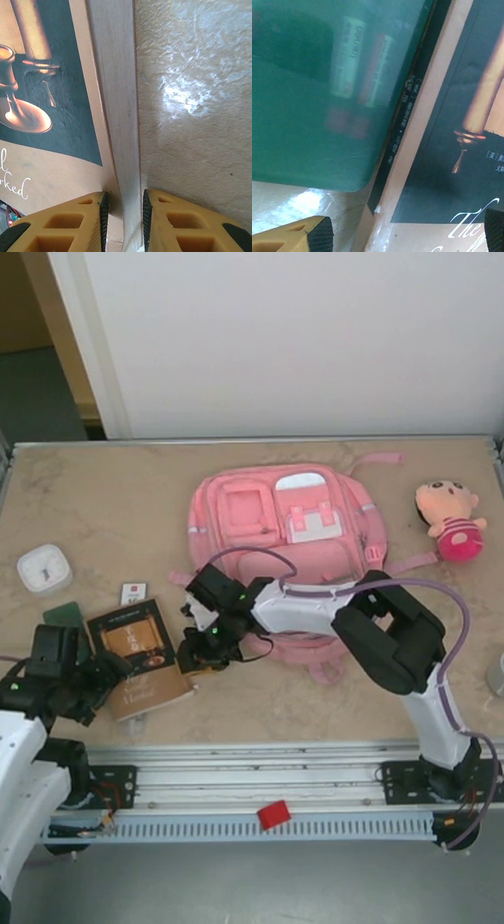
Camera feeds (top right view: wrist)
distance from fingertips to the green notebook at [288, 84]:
0.066 m.
